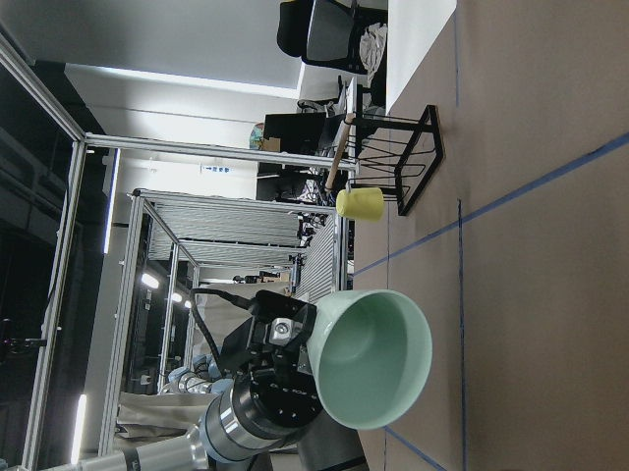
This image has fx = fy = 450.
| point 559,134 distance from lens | 19.9 inches |
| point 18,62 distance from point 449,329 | 47.8 inches |
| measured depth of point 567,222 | 19.0 inches |
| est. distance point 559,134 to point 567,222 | 4.0 inches |
